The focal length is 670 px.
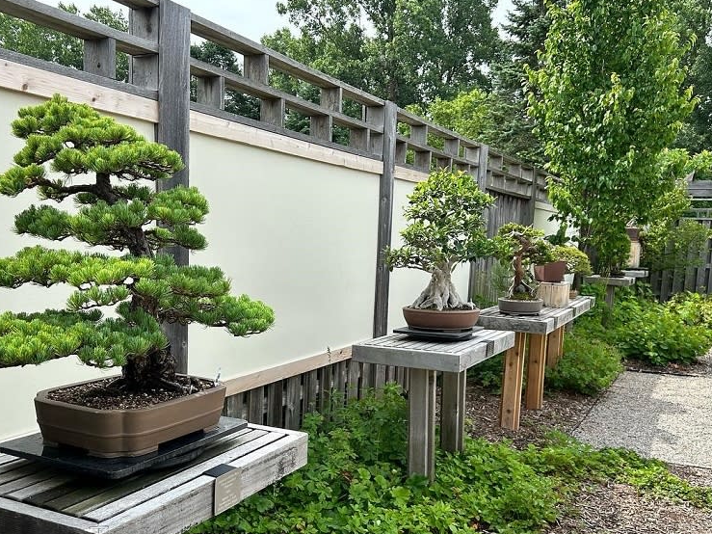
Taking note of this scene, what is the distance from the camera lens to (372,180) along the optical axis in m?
4.60

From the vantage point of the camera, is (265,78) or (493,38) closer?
(265,78)

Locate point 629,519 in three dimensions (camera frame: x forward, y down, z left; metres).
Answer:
(3.38, 1.25, -1.36)

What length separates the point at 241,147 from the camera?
3.17 meters

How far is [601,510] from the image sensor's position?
347 centimetres

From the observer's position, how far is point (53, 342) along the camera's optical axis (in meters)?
1.28

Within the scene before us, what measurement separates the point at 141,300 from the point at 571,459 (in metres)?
3.20

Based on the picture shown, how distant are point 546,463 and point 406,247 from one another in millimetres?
1519

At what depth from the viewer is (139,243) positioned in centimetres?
160

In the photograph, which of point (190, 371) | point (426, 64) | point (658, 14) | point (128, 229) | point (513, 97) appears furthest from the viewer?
point (426, 64)

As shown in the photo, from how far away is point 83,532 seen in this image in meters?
1.19

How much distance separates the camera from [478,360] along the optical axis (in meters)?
3.49

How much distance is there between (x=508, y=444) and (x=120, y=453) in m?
3.13

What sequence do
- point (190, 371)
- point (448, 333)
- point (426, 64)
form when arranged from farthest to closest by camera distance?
point (426, 64), point (448, 333), point (190, 371)

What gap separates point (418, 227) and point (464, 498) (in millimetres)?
1459

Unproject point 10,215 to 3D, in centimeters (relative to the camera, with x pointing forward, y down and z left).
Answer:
(214, -17, 114)

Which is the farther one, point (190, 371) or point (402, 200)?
point (402, 200)

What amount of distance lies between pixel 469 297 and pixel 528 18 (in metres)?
8.41

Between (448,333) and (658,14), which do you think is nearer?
(448,333)

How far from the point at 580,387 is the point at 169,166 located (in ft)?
17.3

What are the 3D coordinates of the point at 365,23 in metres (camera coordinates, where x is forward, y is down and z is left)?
(27.26, -9.76, -0.36)

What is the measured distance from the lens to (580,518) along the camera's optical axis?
3.34 meters

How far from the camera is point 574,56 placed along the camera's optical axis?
290 inches
